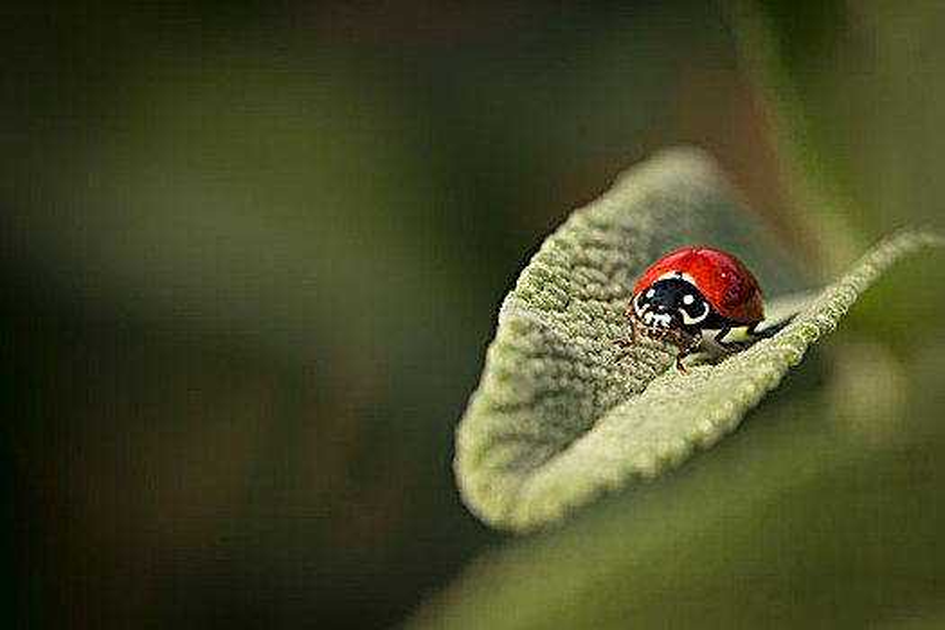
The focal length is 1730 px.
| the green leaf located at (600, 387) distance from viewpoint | 6 centimetres |
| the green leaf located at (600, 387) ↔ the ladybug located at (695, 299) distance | 1 centimetre |
